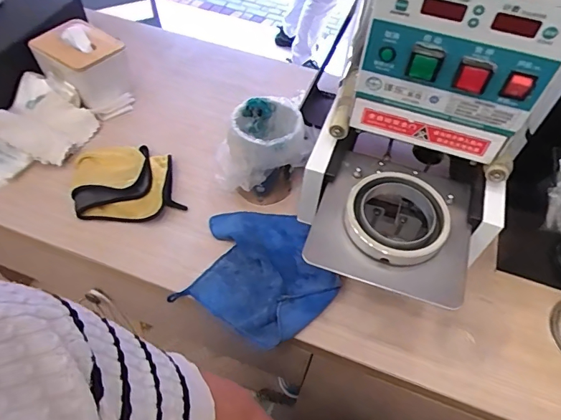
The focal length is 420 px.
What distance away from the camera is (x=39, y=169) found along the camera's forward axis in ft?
2.38

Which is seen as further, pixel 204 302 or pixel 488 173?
pixel 204 302

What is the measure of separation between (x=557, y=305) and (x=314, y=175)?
42.2 cm

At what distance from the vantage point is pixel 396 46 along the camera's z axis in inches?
17.10

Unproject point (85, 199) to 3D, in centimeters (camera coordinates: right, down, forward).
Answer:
(-31.1, -1.7, 67.5)

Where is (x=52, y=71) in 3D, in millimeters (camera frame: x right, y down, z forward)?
(-425, -259, 791)

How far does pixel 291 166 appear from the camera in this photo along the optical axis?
0.67 m

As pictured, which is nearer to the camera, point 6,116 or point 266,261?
point 266,261

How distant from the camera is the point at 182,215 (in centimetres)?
70.5

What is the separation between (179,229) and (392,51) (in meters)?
0.42

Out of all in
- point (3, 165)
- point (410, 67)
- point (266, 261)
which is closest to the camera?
point (410, 67)

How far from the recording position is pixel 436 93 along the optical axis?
46.1cm

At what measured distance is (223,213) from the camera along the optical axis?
0.71 m

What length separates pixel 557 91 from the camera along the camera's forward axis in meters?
0.43

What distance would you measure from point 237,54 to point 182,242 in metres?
0.53

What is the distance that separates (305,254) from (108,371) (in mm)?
275

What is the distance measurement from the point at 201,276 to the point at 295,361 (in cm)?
20.5

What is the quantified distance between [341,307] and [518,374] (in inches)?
9.97

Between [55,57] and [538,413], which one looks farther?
[55,57]

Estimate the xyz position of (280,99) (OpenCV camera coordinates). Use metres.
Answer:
(0.001, -0.170, 0.655)

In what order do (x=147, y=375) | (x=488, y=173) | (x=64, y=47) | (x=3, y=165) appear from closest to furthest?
(x=147, y=375) < (x=488, y=173) < (x=3, y=165) < (x=64, y=47)

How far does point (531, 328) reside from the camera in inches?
24.35

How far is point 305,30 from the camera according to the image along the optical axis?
213.2 centimetres
